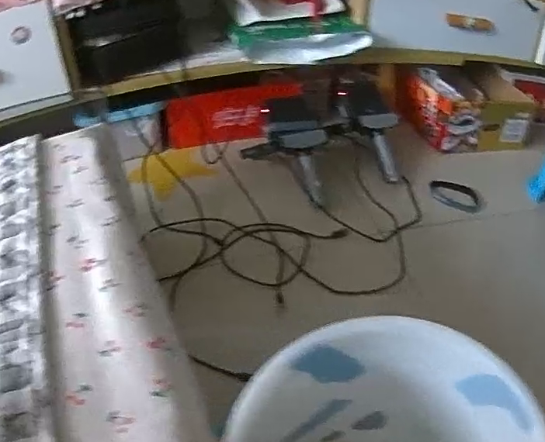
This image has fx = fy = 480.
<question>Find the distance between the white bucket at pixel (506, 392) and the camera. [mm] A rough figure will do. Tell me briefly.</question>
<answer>Close to 247 mm.</answer>
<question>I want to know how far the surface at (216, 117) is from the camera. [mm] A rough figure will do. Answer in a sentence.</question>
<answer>That's 953 mm.</answer>
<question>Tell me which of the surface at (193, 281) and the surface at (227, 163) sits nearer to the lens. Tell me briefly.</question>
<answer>Should be the surface at (193, 281).</answer>
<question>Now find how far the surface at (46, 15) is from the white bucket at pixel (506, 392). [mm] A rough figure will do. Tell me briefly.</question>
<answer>778 mm</answer>
